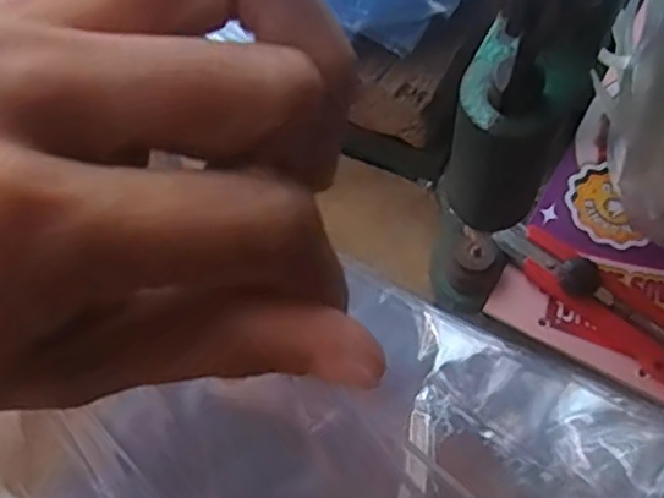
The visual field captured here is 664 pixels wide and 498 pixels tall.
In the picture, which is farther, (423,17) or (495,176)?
(423,17)

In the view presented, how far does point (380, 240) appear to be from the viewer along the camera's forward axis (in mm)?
458

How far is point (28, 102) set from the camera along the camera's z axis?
97 mm

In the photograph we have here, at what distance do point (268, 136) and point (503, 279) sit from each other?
307 mm

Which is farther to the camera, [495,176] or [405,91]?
[405,91]

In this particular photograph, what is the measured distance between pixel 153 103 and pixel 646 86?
0.840ft

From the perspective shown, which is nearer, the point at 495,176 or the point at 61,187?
the point at 61,187

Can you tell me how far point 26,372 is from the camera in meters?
0.11

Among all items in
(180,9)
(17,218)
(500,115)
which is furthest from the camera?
(500,115)

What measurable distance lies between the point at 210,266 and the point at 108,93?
0.03m

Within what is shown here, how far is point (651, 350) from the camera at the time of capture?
0.37 metres

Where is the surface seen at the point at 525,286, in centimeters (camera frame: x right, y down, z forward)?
(10.8, 2.1, 39.5)

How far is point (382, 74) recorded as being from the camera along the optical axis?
406 millimetres

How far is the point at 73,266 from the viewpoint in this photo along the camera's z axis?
95 millimetres

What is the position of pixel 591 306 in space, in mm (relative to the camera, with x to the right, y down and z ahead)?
(141, 31, 382)

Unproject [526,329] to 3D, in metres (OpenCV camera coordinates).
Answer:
(0.106, 0.044, 0.387)

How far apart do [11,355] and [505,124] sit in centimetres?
18.6

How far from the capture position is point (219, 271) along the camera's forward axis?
4.10 inches

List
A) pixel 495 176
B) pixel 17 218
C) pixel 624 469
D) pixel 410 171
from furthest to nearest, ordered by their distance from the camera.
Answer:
pixel 410 171 > pixel 624 469 > pixel 495 176 > pixel 17 218

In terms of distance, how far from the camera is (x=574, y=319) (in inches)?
15.18

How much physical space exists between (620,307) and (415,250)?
0.430 ft

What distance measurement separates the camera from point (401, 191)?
46.4 cm

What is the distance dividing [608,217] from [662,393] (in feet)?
0.34
